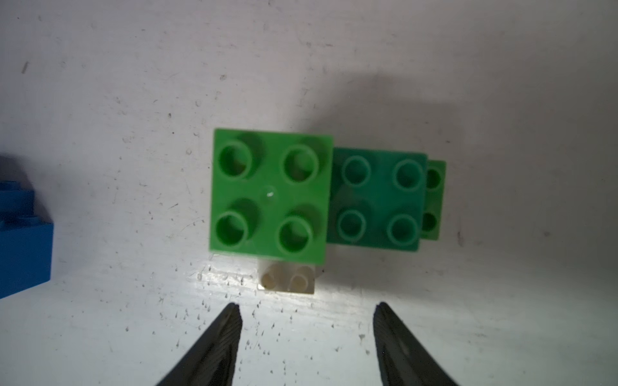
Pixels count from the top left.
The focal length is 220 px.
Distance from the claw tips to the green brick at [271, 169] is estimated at 6.9 centimeters.
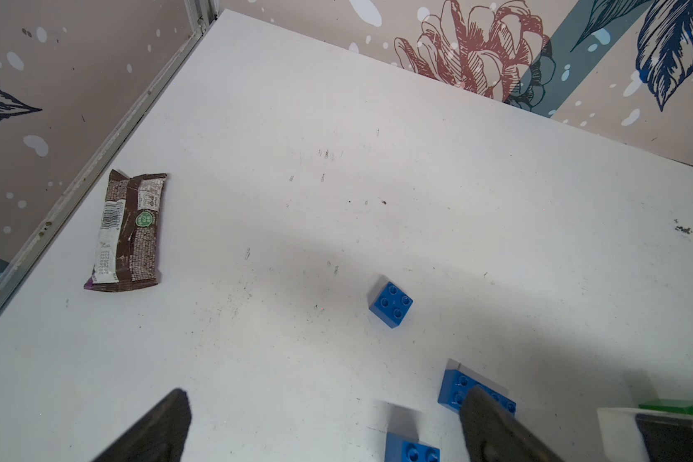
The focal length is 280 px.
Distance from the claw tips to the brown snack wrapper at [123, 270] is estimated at 26.0 centimeters.
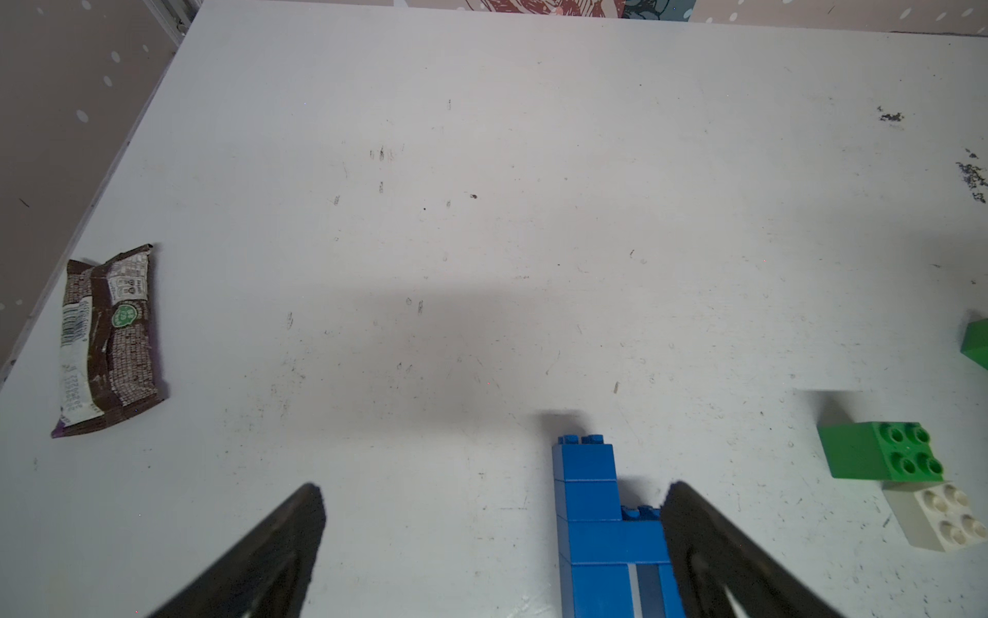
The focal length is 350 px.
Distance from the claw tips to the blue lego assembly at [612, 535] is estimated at 13.8 centimeters.
